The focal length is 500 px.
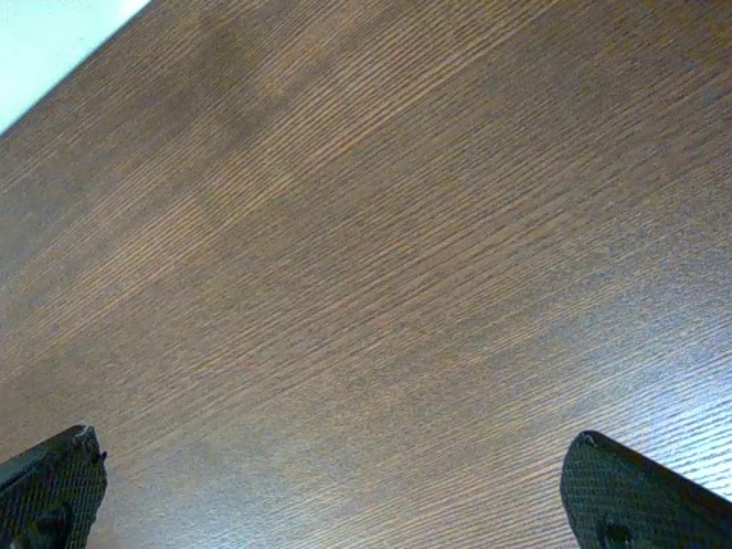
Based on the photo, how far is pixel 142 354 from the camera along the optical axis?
0.320 meters

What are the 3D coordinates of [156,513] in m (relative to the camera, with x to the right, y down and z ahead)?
(-0.144, 0.164, 0.329)

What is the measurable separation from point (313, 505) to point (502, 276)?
18.0cm

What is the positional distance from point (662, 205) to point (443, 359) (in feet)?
0.442

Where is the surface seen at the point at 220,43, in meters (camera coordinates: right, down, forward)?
(-0.088, -0.139, 0.290)

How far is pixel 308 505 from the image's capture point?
1.003 feet

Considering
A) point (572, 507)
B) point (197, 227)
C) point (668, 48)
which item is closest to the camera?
point (572, 507)

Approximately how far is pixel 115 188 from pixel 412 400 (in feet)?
0.761

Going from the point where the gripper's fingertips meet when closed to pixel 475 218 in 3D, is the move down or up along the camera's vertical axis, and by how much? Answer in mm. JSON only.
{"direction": "up", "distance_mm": 64}

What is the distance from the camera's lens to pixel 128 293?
31.8 cm

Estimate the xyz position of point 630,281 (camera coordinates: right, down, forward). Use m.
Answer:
(0.133, 0.003, 0.259)

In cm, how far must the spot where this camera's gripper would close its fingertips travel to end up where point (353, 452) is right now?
21.4

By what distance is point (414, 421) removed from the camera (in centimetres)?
28.8

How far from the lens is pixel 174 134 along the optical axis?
302mm

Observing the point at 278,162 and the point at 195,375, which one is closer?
the point at 278,162

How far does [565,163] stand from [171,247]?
0.770 feet

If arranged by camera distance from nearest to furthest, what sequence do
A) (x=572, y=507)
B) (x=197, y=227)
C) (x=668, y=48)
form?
(x=572, y=507)
(x=668, y=48)
(x=197, y=227)

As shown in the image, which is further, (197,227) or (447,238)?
(197,227)

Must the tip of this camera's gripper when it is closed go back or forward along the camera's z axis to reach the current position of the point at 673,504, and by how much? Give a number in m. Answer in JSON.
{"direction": "back", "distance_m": 0.025}

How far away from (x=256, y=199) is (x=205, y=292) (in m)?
0.068

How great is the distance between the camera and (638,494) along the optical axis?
76 millimetres

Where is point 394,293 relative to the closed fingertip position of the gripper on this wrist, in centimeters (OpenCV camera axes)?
(2.2, -2.4, 18.8)

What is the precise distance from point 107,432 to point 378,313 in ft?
0.692

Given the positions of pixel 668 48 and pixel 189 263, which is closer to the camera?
pixel 668 48

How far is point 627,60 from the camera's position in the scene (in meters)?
0.250

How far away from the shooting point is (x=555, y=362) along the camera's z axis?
0.269m

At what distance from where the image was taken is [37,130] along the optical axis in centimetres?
32.1
